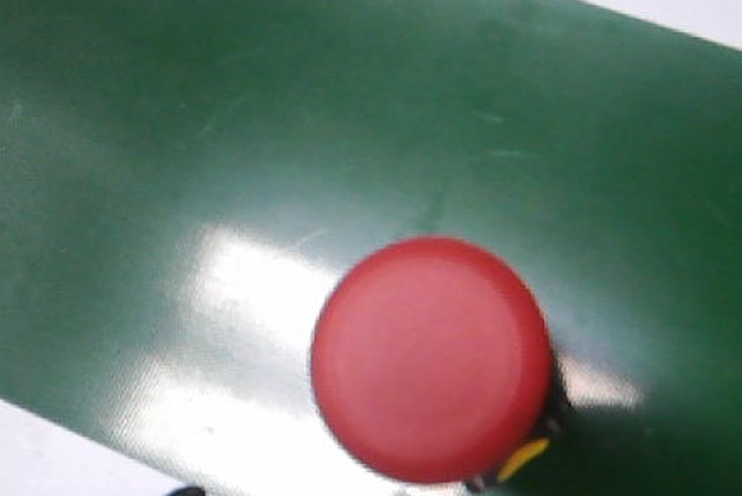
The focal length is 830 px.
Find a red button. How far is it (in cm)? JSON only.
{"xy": [430, 342], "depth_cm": 10.7}
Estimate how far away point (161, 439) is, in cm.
20.9
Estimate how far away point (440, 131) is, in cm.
21.3
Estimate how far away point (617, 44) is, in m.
0.21
